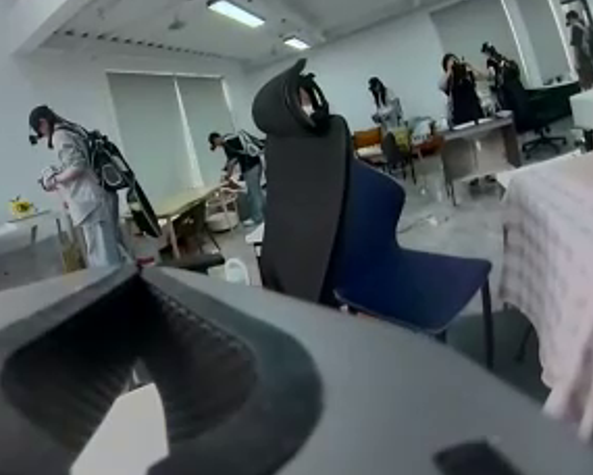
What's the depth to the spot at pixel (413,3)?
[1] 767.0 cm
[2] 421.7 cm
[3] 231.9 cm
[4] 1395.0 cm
2

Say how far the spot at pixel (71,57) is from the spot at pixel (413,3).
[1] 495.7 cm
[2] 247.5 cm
1

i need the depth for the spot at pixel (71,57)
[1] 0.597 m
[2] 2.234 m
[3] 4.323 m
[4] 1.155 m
2

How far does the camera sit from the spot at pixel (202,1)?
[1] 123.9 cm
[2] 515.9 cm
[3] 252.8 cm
3

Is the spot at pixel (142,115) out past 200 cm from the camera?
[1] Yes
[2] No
1

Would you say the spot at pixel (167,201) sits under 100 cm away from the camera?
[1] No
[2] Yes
1

